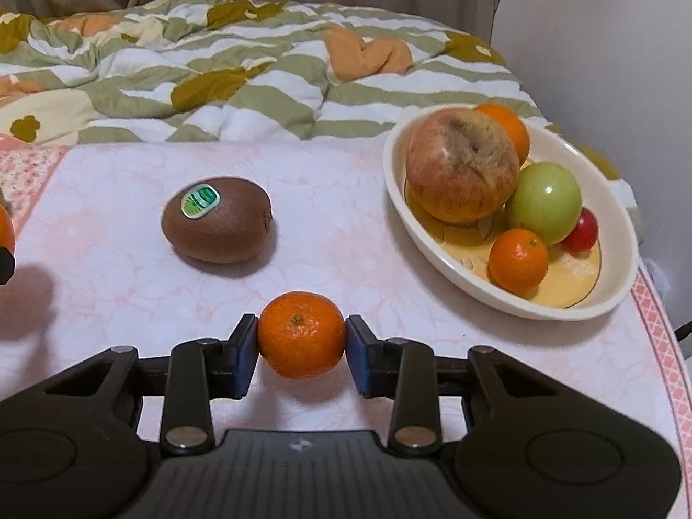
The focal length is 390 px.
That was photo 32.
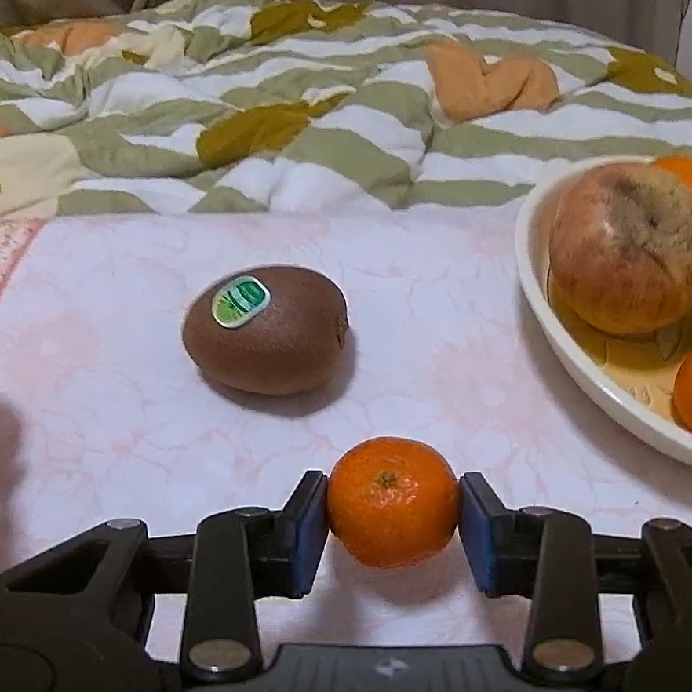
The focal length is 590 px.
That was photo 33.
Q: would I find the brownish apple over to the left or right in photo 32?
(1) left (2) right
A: (2) right
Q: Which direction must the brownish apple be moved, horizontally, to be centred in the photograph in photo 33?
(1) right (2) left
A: (2) left
